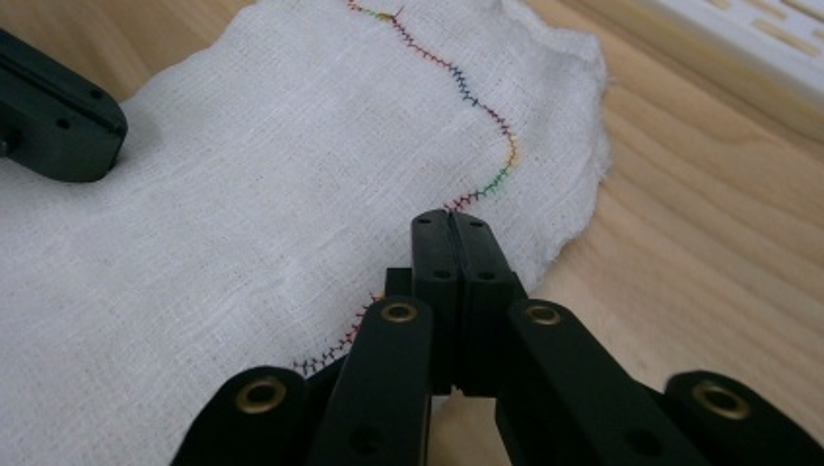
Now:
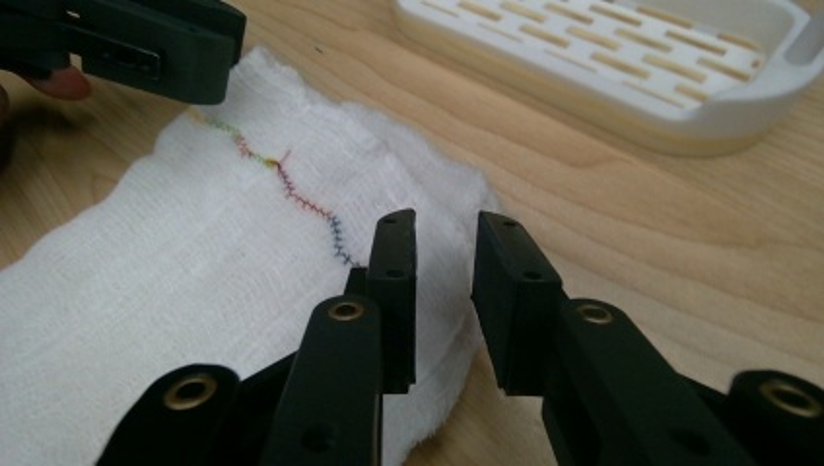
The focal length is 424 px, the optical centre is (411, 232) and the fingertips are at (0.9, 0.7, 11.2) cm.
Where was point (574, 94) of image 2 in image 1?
[729, 61]
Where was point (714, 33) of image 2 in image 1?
out of view
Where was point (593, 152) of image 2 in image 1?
[739, 129]
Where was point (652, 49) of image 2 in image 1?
[821, 24]
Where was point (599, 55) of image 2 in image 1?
[762, 22]
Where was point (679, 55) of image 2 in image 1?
out of view
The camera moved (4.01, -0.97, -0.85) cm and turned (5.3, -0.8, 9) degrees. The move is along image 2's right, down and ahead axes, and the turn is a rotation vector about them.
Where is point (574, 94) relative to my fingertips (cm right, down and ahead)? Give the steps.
Same point in image 1: (729, 61)
Lens distortion: small
Without the rotation = (729, 61) rotated by (-5.3, 0.8, -9) degrees = (699, 57)
Disparity in x = 699 - 574 = 125 px
Pixels from centre = 699 - 411 = 288 px
Depth = (focal length × move right - pixels from centre × move ahead) / disparity = (424 × 4.01 - 288 × (-0.85)) / 125 = (1700.24 - (-244.8)) / 125 = 1945.04 / 125 = 15.6 cm
Right of the camera = (x - centre x) × depth / focal length = (574 - 411) × 15.6 / 424 = 6.0 cm
Down from the camera = (y - centre y) × depth / focal length = (94 - 232) × 15.6 / 424 = -5.1 cm
Offset = (right, down, depth) - fingertips = (6.0, -5.1, 15.6) - (0.9, 0.7, 11.2) = (5.1, -5.8, 4.4) cm
Between the fingers? no
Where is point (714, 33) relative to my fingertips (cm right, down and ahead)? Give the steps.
Same point in image 1: out of view, so can't triangulate
Depth ≈ 15.7 cm
Right of the camera ≈ 11.3 cm
Down from the camera ≈ -7.5 cm
Offset = (right, down, depth) - fingertips = (11.3, -7.5, 15.7) - (0.9, 0.7, 11.2) = (10.4, -8.2, 4.5) cm
Between the fingers? no
